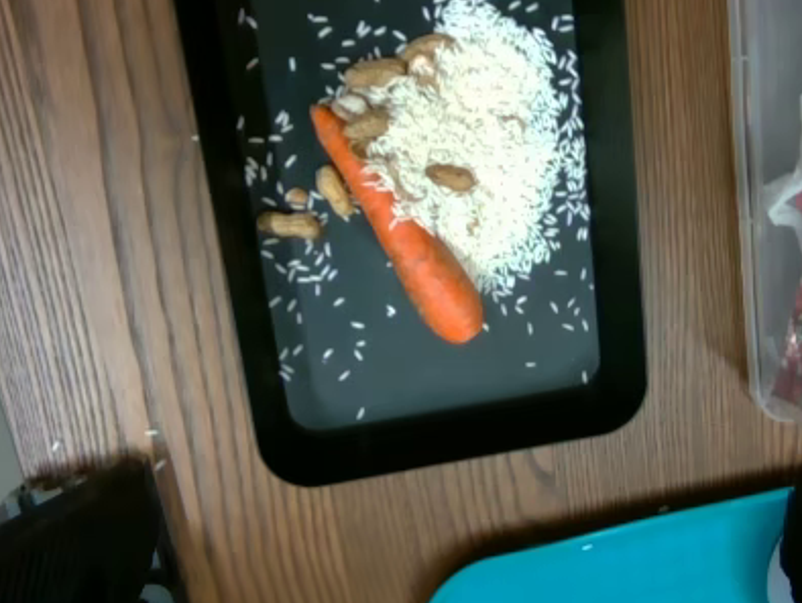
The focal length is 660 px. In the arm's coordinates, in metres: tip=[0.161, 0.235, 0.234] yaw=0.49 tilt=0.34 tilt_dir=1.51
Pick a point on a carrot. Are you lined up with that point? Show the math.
Carrot: pixel (440, 290)
Where the gripper would land: (382, 259)
Error right in the picture ≈ 0.026 m
Error up in the picture ≈ -0.013 m
Picture right, in the arm's axes = (cos(yaw), sin(yaw)) = (cos(0.49), sin(0.49)) = (0.882, 0.471)
Picture up, in the arm's axes = (-sin(yaw), cos(yaw)) = (-0.471, 0.882)
Move = error right × picture right + error up × picture up = 0.026 × (0.882, 0.471) + (-0.013) × (-0.471, 0.882) = (0.029, 0.001) m
New position = tip + move = (0.161, 0.235) + (0.029, 0.001) = (0.190, 0.236) m
Distance to move = √(0.029² + 0.001²) = 0.029 m
Lined up (within 0.02 m)? 0.029 ≥ 0.02, so no
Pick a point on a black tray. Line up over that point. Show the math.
Black tray: pixel (436, 402)
Where the gripper would land: (382, 259)
Error right in the picture ≈ 0.027 m
Error up in the picture ≈ -0.077 m
Picture right, in the arm's axes = (cos(yaw), sin(yaw)) = (cos(0.49), sin(0.49)) = (0.882, 0.471)
Picture up, in the arm's axes = (-sin(yaw), cos(yaw)) = (-0.471, 0.882)
Move = error right × picture right + error up × picture up = 0.027 × (0.882, 0.471) + (-0.077) × (-0.471, 0.882) = (0.060, -0.055) m
New position = tip + move = (0.161, 0.235) + (0.060, -0.055) = (0.221, 0.180) m
Distance to move = √(0.060² + (-0.055)²) = 0.081 m
Lined up to begin with (within 0.02 m)? 0.081 ≥ 0.02, so no
